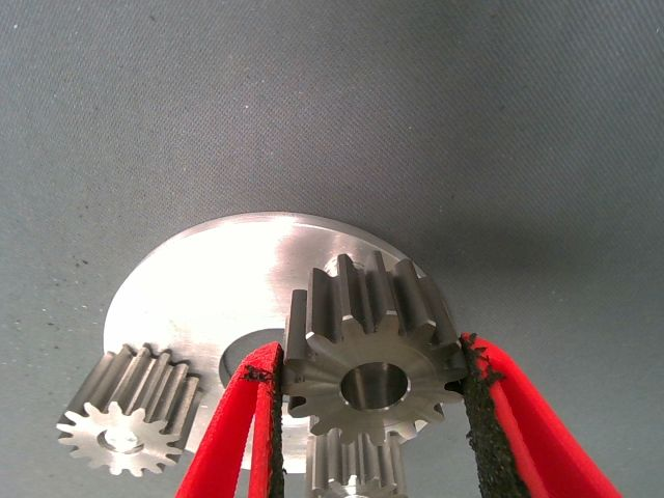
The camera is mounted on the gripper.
Estimate how far from the lens the spot at (409, 419) is.
=> 95 millimetres
Give the depth of the spot at (34, 163) relative to the camera.
=> 117 millimetres
Distance, the spot at (370, 228) to the spot at (34, 163)?
=> 104 millimetres
